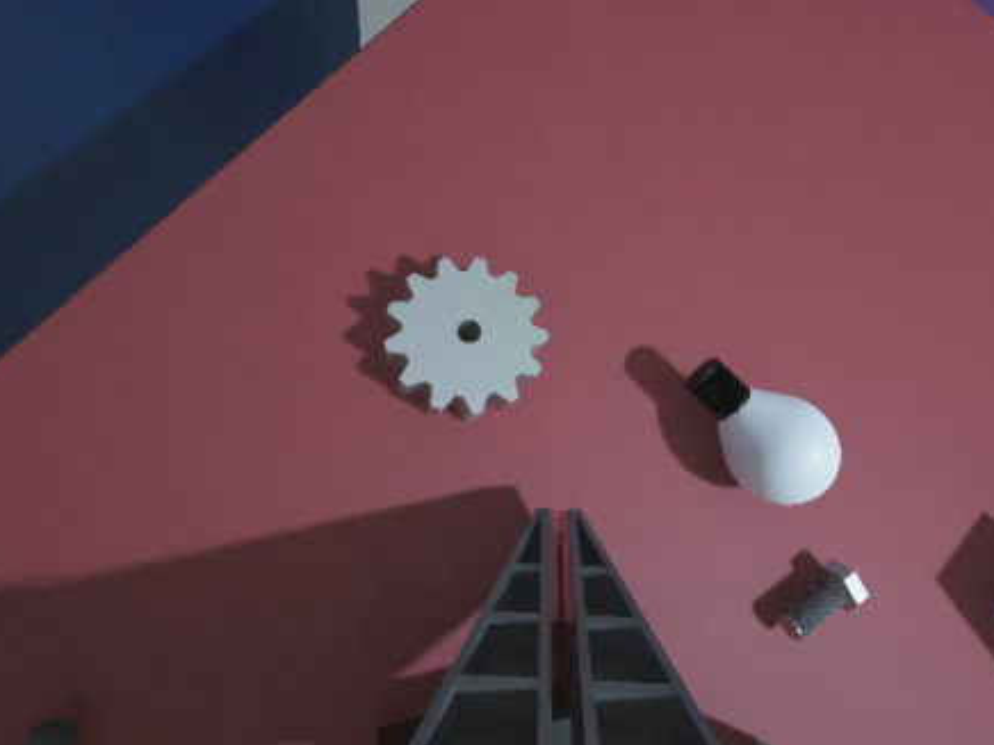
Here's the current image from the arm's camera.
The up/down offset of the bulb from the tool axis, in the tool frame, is 2 centimeters up.
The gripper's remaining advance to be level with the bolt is 1 centimeter.
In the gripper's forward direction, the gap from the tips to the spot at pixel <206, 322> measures 2 centimeters.
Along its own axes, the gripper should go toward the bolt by 8 centimeters to the right and 3 centimeters down.
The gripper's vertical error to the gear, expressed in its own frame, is 4 centimeters up.
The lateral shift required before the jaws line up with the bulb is 6 centimeters to the right.
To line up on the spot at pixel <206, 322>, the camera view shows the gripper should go up.
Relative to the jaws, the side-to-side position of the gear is 3 centimeters to the left.
